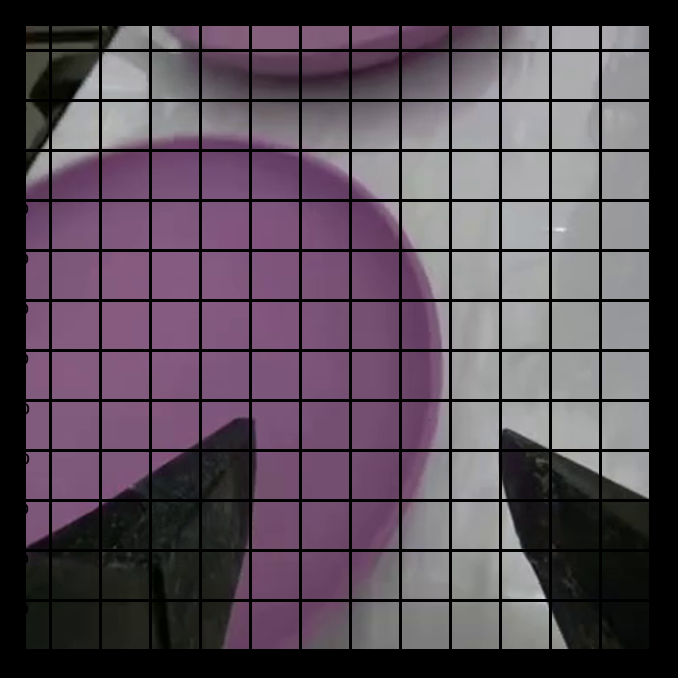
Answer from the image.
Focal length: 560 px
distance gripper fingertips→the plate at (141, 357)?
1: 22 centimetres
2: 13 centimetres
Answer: 2: 13 centimetres
